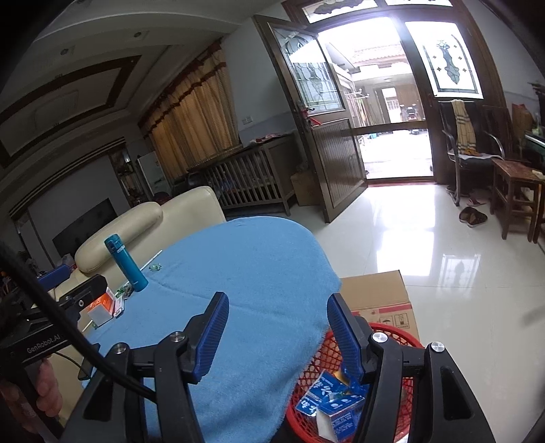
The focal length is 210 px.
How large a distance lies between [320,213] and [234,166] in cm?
115.1

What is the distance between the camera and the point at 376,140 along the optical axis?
2.189 metres

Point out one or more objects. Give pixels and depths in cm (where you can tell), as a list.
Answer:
- cardboard box (378, 290): 54.3 cm
- crushed blue carton (337, 402): 23.7 cm
- red mesh basket (402, 336)

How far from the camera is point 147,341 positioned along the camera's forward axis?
1.305 feet

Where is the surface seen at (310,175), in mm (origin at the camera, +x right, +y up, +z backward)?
(380, 707, -2180)

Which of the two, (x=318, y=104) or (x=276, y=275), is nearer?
(x=276, y=275)

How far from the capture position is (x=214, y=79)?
229.4 centimetres

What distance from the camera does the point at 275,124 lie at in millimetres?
2451

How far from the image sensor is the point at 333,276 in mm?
445

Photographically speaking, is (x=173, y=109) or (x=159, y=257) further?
(x=173, y=109)

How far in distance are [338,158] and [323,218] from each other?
2.070 feet

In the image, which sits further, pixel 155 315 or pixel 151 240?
pixel 151 240

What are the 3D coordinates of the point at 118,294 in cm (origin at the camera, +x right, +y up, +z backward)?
(-65.8, -22.7, -67.5)

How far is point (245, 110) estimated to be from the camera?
2529mm

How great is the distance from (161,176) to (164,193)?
702 mm

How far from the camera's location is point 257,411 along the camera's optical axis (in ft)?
0.754

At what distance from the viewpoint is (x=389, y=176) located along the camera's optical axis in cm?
224.3

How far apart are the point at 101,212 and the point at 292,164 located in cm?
375.6
